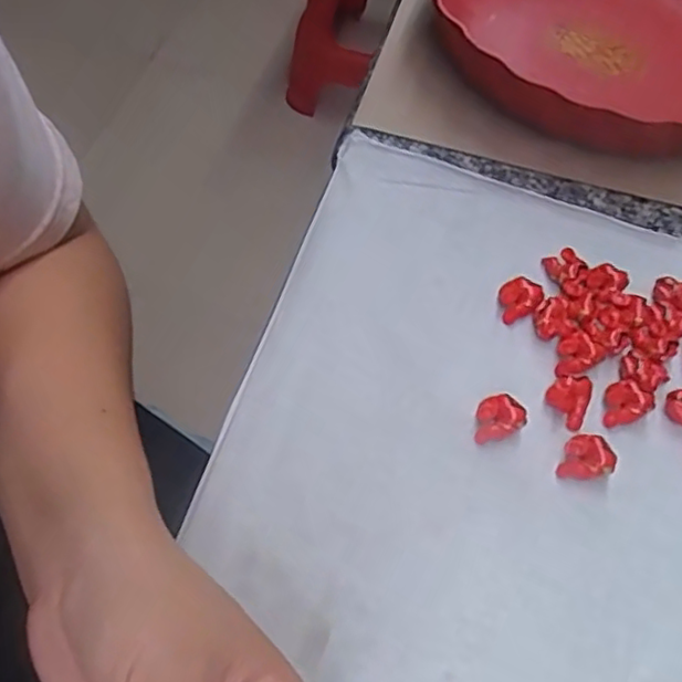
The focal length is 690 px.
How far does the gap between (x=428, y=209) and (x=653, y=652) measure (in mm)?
226

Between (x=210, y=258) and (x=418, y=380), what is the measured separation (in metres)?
1.517

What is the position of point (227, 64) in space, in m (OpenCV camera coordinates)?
(-0.260, -0.632, 1.566)

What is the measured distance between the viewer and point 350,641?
0.837 feet

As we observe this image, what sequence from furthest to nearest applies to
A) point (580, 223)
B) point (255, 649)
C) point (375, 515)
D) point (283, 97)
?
point (283, 97) → point (580, 223) → point (375, 515) → point (255, 649)

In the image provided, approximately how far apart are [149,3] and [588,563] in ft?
5.594

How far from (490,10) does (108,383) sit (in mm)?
354

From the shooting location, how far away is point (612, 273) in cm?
34.3

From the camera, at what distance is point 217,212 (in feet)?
5.611

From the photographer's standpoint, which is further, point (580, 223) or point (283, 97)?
point (283, 97)

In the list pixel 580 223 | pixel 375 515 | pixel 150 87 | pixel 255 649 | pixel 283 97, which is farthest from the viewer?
pixel 150 87

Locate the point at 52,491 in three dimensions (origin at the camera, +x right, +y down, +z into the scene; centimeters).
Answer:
(-9.7, 5.1, 23.7)

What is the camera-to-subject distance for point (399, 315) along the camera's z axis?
33.5cm

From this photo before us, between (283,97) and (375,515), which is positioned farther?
(283,97)

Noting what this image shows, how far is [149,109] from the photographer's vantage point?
5.531 feet

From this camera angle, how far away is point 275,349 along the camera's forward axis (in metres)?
0.321

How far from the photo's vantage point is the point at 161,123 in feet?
5.546

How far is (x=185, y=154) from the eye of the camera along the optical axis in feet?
5.570

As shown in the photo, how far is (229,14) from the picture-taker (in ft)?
4.987

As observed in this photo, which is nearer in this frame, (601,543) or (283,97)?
(601,543)

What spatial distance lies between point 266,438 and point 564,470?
0.416ft

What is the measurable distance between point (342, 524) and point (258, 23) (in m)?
1.440

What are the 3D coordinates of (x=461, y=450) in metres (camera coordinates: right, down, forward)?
(0.052, 0.047, 0.299)
